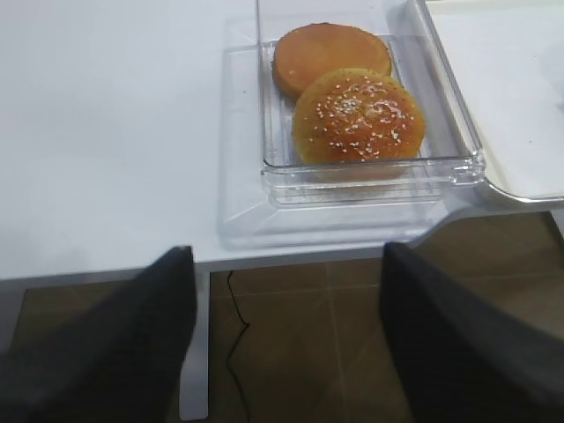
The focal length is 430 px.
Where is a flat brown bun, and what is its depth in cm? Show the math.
Position in the image: (331, 55)
Edge pixels: (274, 69), (382, 40)
Apparent span = sqrt((382 - 274)^2 + (69 - 40)^2) = 112 px
Real span: about 9.5 cm
Distance from the camera = focal length * real span / apparent span = 430 * 9.5 / 112 = 36.5 cm
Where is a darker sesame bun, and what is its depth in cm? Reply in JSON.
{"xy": [359, 117], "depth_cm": 27.4}
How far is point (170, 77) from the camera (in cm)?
37.7
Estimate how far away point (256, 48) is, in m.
0.395
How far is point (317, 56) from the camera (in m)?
0.350
